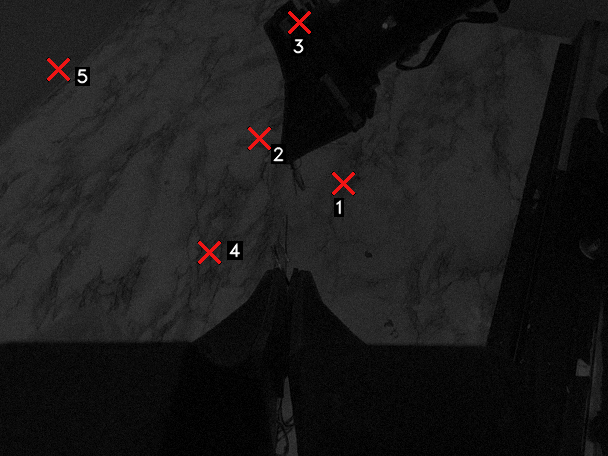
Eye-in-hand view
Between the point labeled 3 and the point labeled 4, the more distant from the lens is the point labeled 4.
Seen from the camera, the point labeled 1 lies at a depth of 46.2 centimeters.
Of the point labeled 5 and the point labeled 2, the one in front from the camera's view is the point labeled 2.
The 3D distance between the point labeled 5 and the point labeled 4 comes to 44.8 centimeters.
